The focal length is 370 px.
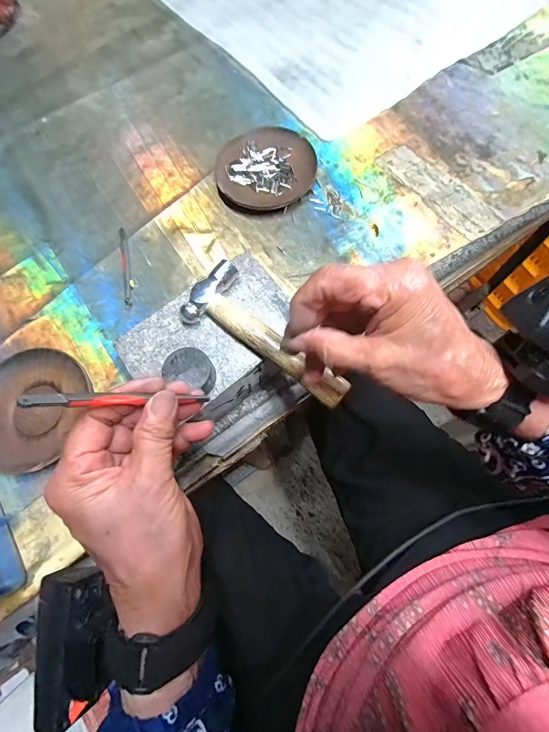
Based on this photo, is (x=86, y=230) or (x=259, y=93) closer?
(x=86, y=230)

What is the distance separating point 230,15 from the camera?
0.522 meters

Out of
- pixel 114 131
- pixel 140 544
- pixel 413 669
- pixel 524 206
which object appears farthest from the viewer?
pixel 114 131

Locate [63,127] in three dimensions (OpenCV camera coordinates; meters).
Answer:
(-0.274, -0.308, 0.473)

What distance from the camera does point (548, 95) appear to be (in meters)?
0.457

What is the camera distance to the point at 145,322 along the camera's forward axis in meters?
0.316

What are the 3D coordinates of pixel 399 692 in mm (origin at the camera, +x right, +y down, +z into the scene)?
(72, 189, 212)

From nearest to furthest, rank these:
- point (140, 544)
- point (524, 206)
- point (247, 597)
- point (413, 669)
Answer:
1. point (140, 544)
2. point (413, 669)
3. point (247, 597)
4. point (524, 206)

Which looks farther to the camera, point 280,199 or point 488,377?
point 280,199

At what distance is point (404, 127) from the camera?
0.445 metres

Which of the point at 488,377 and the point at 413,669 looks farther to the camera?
the point at 413,669

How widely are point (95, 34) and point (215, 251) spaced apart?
42.1 centimetres

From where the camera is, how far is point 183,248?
406 millimetres

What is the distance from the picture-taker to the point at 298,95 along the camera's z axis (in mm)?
470

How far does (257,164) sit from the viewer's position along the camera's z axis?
1.409ft

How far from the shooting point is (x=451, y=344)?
187 mm

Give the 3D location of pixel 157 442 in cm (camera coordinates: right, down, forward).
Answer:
(-6.5, 4.2, 20.2)

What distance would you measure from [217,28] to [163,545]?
2.158 feet

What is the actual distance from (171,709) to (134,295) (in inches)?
13.34

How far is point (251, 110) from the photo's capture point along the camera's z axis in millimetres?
469

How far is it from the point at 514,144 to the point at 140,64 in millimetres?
508

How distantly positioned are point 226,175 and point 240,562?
0.422m

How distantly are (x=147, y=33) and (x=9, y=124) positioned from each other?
0.772 ft
